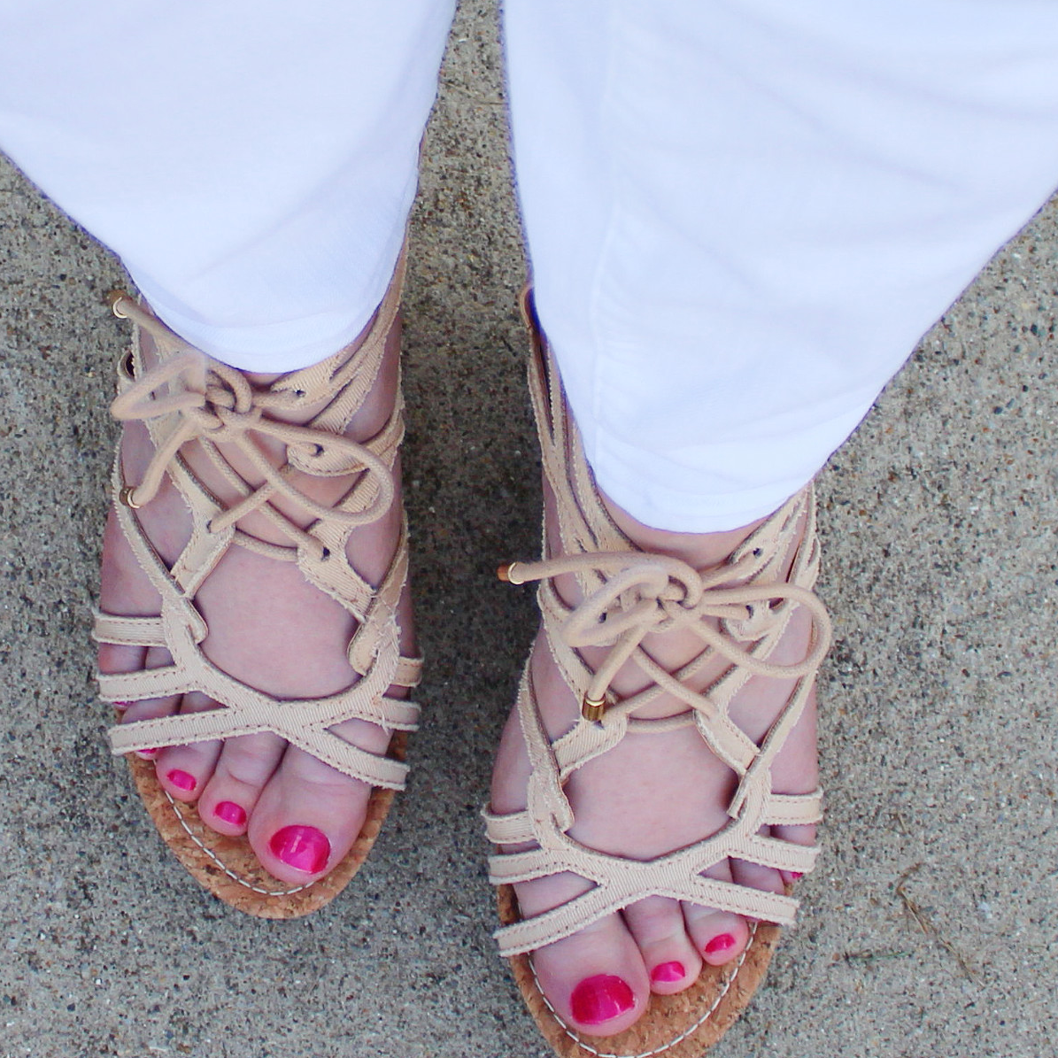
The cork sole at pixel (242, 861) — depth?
0.472 m or so.
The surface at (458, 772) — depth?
0.504 m or so.
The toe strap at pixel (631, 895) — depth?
0.455 m or so.
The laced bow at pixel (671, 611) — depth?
0.393 m or so.
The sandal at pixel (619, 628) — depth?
0.399 m or so.
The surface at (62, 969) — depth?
0.491 m or so.
